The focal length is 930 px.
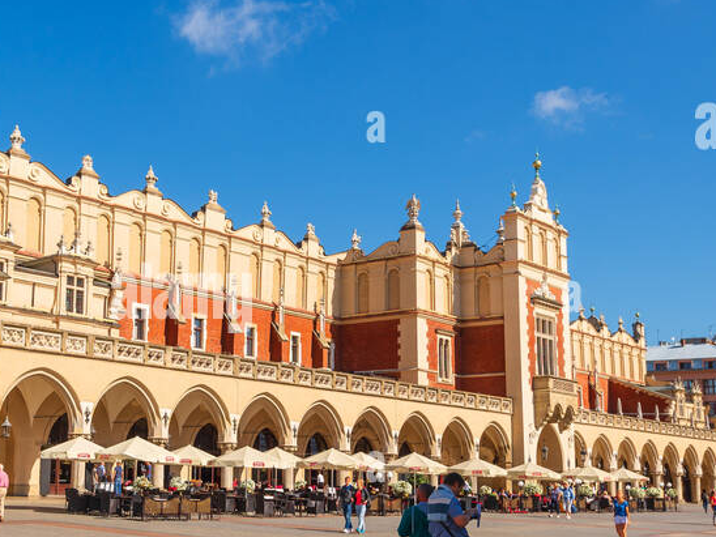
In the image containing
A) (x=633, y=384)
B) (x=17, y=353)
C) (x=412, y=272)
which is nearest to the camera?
(x=17, y=353)

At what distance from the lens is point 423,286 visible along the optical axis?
56.8 meters

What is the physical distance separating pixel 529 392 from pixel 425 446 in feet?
27.8

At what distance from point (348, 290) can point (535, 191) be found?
1388cm

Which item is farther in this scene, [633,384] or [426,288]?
[633,384]

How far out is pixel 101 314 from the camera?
40.3 meters

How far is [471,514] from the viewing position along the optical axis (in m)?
10.8

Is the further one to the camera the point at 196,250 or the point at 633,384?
the point at 633,384

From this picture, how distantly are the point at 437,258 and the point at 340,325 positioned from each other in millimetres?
7139

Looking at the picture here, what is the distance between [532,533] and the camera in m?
29.3

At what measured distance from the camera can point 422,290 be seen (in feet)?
185

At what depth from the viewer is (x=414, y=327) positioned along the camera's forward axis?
5517cm

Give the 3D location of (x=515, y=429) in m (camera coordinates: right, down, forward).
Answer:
(8.81, 9.33, 55.50)

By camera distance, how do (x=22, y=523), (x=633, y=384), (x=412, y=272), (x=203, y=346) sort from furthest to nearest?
(x=633, y=384), (x=412, y=272), (x=203, y=346), (x=22, y=523)

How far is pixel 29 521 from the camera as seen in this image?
22.4 metres

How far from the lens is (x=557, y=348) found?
59526 millimetres

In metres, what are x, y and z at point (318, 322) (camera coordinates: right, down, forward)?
(-2.45, 3.23, 55.99)

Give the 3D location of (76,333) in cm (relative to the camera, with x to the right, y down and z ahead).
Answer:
(-1030, 236, 3309)

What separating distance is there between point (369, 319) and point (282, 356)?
6839mm

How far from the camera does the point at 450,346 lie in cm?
5806

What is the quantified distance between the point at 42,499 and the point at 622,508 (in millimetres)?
21157

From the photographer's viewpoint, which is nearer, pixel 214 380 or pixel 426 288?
pixel 214 380

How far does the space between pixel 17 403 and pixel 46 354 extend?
5.53m
